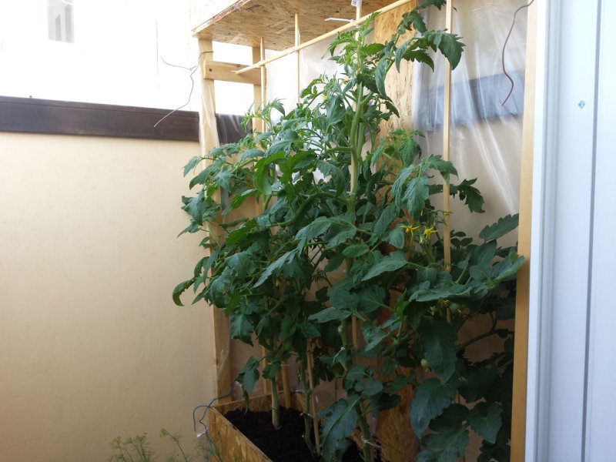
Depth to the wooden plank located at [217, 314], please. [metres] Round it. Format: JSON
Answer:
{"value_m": 3.6}
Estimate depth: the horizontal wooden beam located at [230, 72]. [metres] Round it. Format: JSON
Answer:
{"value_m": 3.5}
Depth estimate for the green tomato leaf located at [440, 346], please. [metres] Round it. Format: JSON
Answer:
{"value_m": 2.4}
